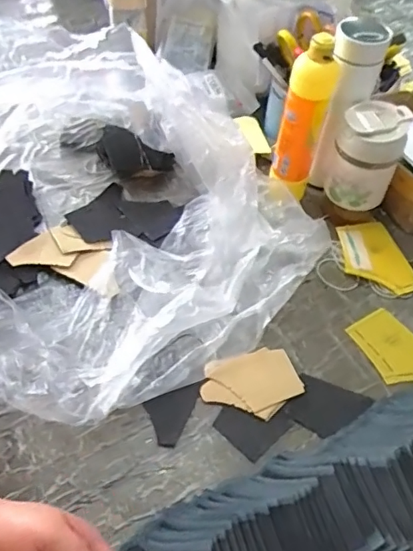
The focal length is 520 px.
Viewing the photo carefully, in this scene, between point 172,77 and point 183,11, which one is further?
point 183,11

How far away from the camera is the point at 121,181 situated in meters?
0.726

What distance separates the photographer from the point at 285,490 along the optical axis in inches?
19.06

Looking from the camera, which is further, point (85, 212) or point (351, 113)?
point (85, 212)

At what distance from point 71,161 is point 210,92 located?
25.0 centimetres

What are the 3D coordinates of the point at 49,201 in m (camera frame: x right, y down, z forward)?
(-0.214, -0.101, 0.697)

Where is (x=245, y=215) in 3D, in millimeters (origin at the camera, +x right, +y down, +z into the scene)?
(43, -67, 574)

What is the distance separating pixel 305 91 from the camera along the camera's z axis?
59.5 cm

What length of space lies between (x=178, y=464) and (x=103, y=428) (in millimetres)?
81

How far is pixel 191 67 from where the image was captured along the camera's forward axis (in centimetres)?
84.3

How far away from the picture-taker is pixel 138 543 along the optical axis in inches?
17.89

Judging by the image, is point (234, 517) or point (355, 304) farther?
point (355, 304)

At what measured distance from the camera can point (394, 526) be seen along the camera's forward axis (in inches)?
17.93

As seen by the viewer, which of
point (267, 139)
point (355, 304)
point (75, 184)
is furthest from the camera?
point (267, 139)

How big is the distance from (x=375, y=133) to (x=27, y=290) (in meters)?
0.448

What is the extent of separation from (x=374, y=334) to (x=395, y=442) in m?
0.149

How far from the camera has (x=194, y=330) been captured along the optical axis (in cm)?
58.4

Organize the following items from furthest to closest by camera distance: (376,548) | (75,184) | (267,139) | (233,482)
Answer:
(267,139) > (75,184) > (233,482) > (376,548)

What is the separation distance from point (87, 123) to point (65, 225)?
171 mm

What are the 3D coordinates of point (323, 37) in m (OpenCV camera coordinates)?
(0.130, -0.262, 0.558)

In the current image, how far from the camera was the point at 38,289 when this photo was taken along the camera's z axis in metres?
0.604

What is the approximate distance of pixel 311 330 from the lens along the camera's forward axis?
1.994 ft

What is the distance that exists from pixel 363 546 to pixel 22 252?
0.459m
